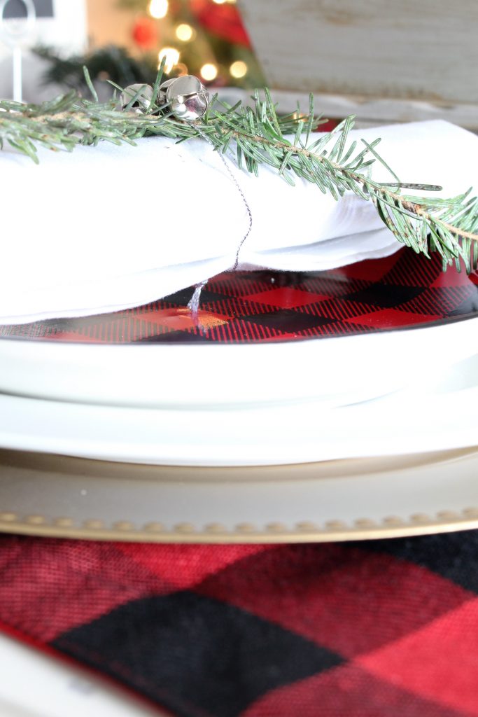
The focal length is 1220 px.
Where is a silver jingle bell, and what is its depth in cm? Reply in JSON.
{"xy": [184, 97], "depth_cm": 59.4}
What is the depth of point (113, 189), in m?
0.553
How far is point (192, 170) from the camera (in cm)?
57.1
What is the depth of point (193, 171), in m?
0.571
